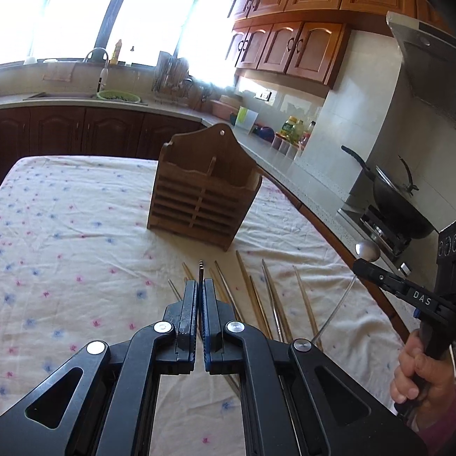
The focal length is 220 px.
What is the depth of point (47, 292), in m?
0.197
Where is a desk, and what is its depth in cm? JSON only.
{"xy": [32, 217], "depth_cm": 27.3}
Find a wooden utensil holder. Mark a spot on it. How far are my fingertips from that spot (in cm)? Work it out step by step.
Where the fingertips would meet: at (196, 286), depth ≈ 13.1 cm
Wooden utensil holder: at (203, 200), depth ≈ 31.2 cm
Ahead = object depth - fingertip depth = 31.2 - 13.1 = 18.1 cm
Right of the fingertips ≈ 1.1 cm
Down from the fingertips ≈ -7.9 cm
Distance = √(ahead² + right² + down²) = √(18.1² + 1.1² + (-7.9)²) = 19.8 cm
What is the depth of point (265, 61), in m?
1.032
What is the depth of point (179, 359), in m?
0.068
